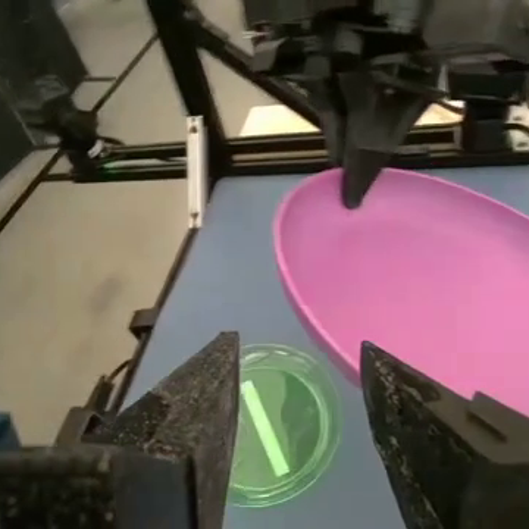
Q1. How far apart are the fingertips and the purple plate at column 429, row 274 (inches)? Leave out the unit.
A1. 7.4

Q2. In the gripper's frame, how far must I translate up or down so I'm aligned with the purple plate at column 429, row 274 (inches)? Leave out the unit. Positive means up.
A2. -1.7

